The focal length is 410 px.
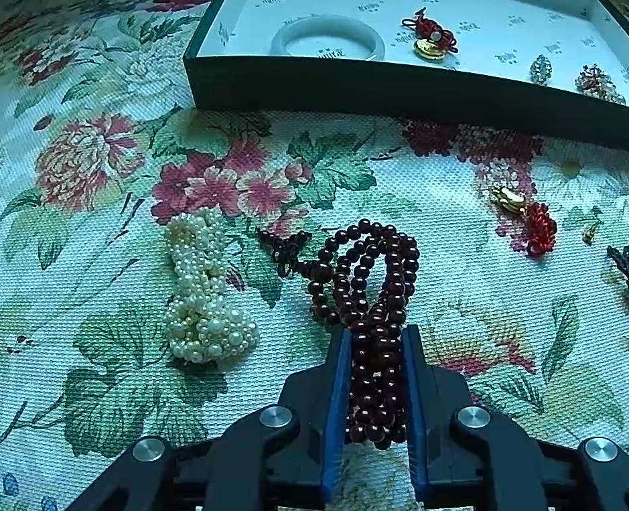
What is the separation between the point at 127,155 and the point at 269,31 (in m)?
0.128

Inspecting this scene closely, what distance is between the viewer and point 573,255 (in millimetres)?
169

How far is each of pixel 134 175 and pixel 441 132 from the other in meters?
0.160

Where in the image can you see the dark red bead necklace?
(376, 273)

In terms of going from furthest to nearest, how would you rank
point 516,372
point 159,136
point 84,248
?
point 159,136
point 84,248
point 516,372

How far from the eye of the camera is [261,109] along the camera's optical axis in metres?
0.208

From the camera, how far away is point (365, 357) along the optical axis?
4.56 inches

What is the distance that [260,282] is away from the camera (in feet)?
0.536

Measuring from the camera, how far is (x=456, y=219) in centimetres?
17.8

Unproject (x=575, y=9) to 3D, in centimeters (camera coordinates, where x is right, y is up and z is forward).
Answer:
(24.9, 24.6, 29.4)

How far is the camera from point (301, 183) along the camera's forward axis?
187 mm

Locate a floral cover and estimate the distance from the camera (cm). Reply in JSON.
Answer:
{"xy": [62, 179], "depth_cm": 19.0}

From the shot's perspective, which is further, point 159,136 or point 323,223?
point 159,136

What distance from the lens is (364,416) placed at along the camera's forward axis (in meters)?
0.108

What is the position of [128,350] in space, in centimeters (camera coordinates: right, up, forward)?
(-7.4, -3.7, 14.9)

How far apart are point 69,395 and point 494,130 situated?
0.806 ft

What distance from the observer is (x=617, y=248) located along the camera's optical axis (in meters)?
0.171

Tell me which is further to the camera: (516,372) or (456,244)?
(456,244)

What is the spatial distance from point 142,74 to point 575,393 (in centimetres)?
29.1
